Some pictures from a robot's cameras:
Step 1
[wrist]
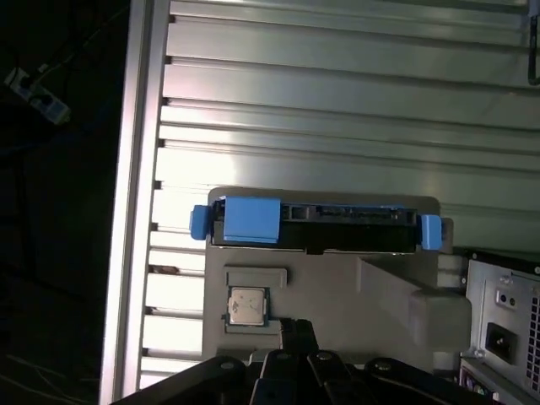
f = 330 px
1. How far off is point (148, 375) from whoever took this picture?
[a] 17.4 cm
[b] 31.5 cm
b
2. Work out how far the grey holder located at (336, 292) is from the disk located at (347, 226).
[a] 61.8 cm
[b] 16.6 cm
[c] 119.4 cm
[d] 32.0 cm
b
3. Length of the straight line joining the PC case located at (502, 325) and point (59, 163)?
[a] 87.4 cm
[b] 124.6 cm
b
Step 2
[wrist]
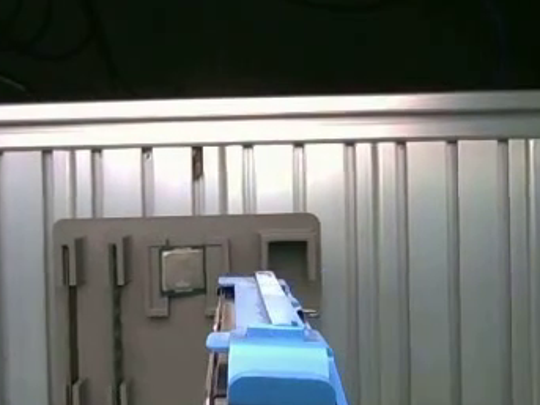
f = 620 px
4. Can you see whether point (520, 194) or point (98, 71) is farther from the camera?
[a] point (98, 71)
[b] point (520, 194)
a
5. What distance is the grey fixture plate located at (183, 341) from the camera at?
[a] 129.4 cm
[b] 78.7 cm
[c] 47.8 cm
c
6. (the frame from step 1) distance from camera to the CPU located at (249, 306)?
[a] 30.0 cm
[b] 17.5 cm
a
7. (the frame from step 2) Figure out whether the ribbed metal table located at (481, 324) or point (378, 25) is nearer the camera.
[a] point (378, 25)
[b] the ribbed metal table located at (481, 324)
b
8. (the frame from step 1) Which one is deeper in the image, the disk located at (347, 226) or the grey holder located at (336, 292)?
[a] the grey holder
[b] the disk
a
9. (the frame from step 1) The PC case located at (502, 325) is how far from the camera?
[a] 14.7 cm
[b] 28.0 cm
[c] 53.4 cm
b
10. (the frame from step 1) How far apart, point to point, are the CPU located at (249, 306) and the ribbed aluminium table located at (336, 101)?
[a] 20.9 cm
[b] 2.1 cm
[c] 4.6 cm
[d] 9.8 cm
a
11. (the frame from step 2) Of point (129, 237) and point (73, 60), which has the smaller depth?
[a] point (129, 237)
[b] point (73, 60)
a
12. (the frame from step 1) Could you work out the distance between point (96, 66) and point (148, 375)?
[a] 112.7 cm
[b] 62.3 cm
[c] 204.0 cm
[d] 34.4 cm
a
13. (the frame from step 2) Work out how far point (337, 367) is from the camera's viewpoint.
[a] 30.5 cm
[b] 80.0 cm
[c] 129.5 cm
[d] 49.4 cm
d
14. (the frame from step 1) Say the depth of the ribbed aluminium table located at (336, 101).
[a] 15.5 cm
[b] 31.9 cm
b
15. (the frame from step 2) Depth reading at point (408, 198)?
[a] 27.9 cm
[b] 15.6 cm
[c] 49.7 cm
c
